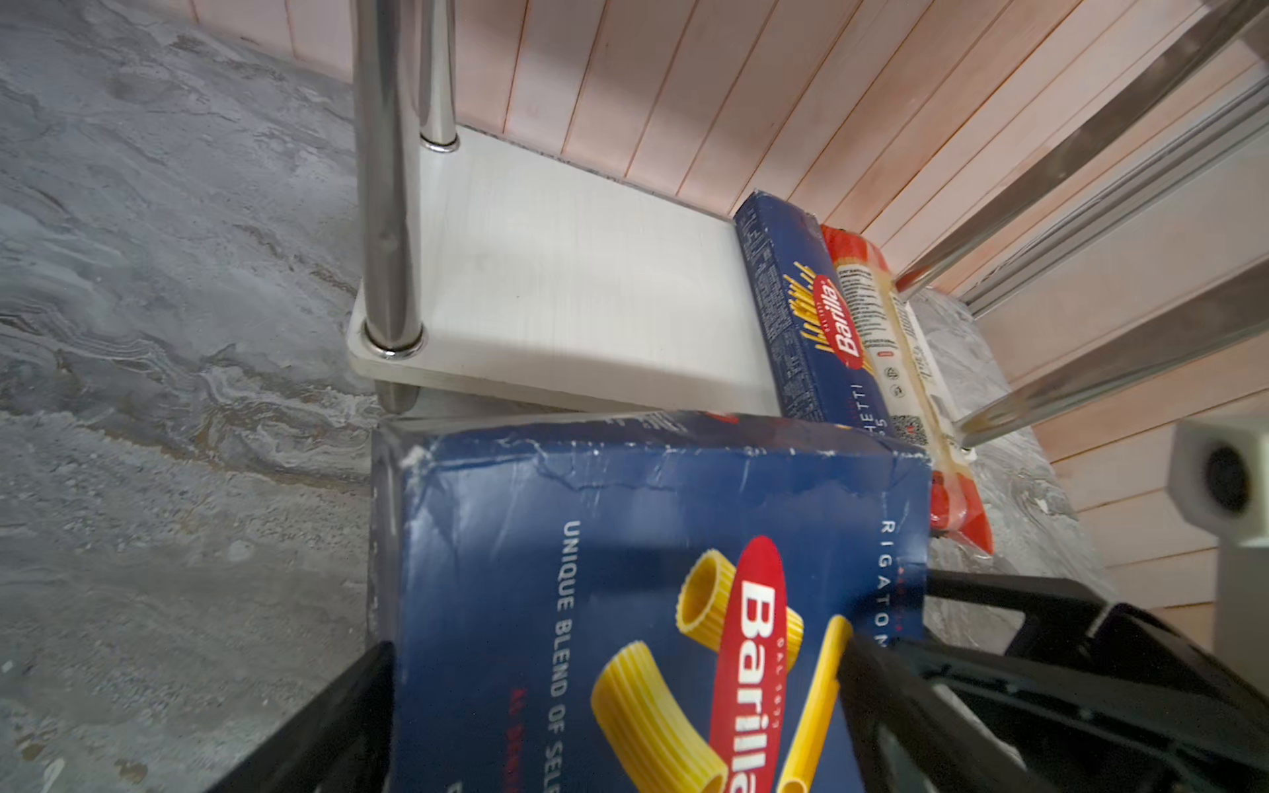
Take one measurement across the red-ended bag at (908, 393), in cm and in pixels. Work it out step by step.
True size: about 27.6 cm
Edges: (843, 230), (968, 543)
Size in pixels = sqrt((968 - 843)^2 + (543 - 230)^2) = 337 px
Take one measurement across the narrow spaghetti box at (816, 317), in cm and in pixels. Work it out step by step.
True size: about 6.6 cm
Edges: (764, 339), (847, 306)
Size in pixels = sqrt((847 - 764)^2 + (339 - 306)^2) = 89 px
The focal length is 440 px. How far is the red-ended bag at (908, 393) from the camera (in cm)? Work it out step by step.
Depth = focal length * true size / size in pixels = 440 * 27.6 / 337 = 36.0 cm
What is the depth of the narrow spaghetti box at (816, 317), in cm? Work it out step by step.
Depth = focal length * true size / size in pixels = 440 * 6.6 / 89 = 32.6 cm
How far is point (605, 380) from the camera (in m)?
0.272
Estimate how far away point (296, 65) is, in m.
0.374
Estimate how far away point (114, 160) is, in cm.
28.1
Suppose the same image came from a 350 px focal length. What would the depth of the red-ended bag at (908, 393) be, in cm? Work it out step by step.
Depth = focal length * true size / size in pixels = 350 * 27.6 / 337 = 28.7 cm
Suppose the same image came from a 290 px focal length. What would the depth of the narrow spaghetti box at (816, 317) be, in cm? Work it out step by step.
Depth = focal length * true size / size in pixels = 290 * 6.6 / 89 = 21.5 cm
